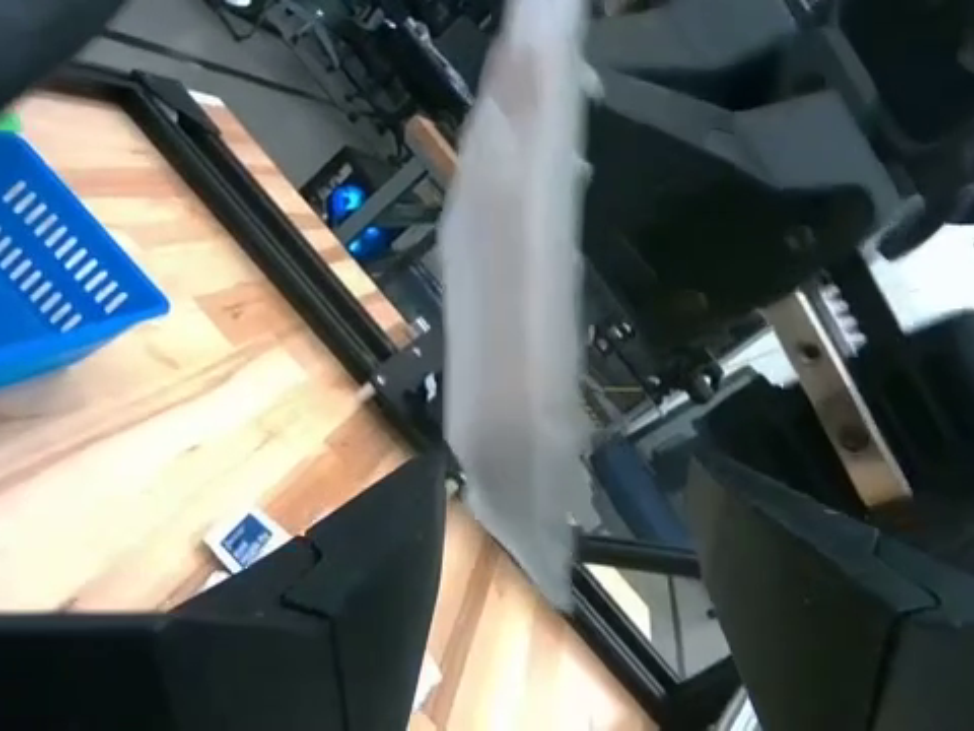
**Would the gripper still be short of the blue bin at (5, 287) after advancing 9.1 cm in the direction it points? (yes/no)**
Yes

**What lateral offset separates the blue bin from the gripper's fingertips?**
Left: 26.2 cm

